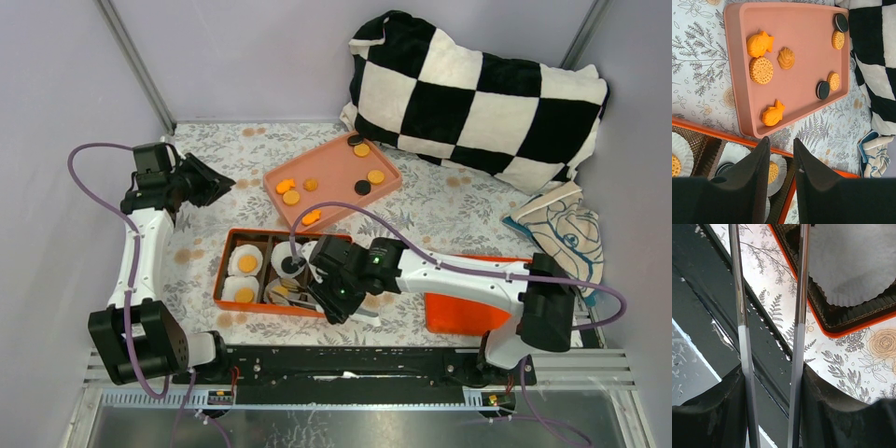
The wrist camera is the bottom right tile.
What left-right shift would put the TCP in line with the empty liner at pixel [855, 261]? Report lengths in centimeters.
right 8.2 centimeters
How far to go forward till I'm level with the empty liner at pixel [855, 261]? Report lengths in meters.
0.107 meters
